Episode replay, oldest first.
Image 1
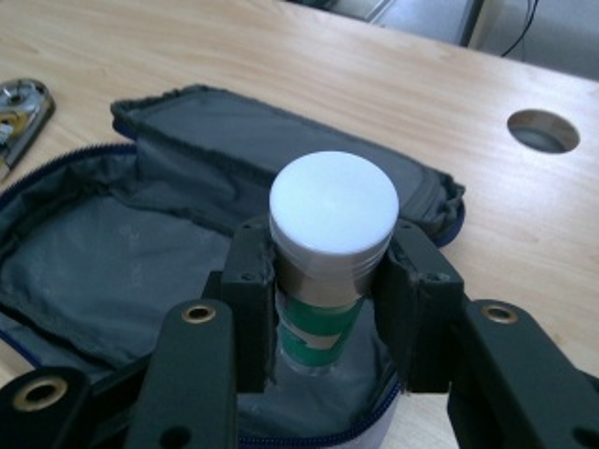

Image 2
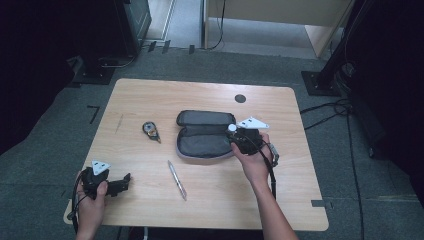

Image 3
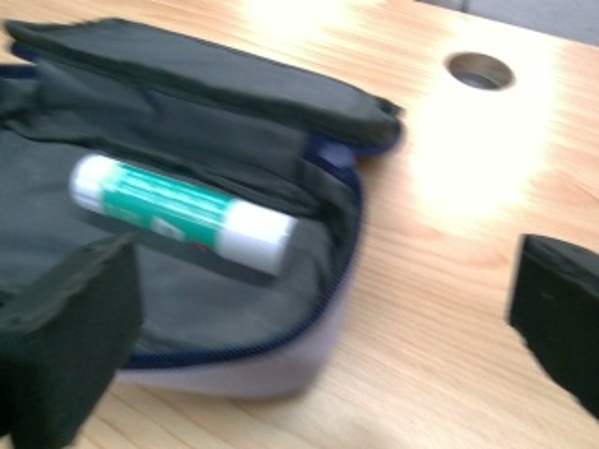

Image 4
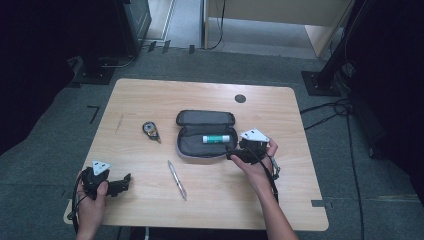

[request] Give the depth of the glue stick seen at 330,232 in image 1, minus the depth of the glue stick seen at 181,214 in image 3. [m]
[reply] -0.089 m
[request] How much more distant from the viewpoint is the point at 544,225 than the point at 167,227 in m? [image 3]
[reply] 0.043 m
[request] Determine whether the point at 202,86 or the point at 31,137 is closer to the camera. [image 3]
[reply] the point at 202,86
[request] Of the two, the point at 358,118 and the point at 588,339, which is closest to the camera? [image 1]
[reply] the point at 588,339
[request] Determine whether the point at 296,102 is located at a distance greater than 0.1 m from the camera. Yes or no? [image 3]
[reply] yes
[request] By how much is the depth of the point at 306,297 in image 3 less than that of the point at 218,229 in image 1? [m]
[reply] 0.071 m
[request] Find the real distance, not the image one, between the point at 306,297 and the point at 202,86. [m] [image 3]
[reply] 0.105 m
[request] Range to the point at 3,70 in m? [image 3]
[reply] 0.202 m
